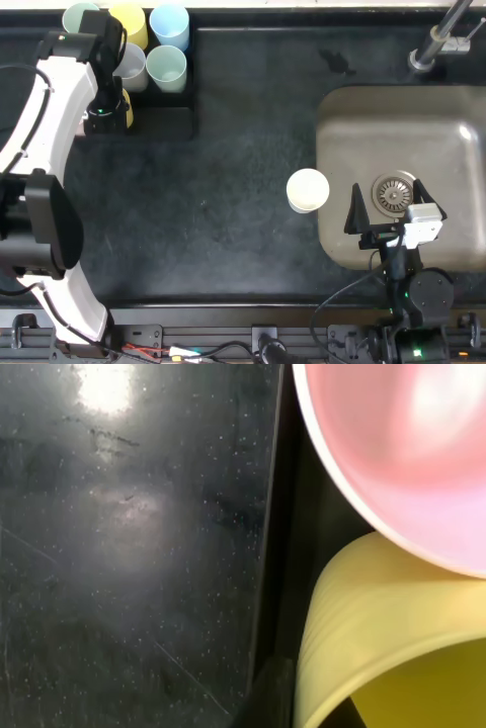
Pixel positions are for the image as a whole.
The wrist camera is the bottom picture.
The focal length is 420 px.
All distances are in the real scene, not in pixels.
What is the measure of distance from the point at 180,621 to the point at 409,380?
12.4 cm

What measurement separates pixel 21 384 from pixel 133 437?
0.042 meters

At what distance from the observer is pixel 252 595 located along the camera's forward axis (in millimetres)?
170

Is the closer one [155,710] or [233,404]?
[233,404]

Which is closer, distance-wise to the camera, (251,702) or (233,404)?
(251,702)

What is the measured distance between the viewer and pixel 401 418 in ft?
0.435

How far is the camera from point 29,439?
0.520 ft

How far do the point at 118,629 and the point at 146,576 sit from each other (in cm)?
2.8

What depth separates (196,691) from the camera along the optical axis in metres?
0.186

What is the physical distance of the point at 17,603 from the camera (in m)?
0.179

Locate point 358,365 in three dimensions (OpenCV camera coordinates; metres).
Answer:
(0.036, -0.055, 0.126)

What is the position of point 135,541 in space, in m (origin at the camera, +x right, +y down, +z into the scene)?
(-0.042, -0.002, 0.167)

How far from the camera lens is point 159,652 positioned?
0.181 metres

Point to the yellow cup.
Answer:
[479,683]

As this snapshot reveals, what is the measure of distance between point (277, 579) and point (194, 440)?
61 mm

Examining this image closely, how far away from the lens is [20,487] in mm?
164

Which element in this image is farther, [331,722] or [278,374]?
[278,374]

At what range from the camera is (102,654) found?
183 millimetres
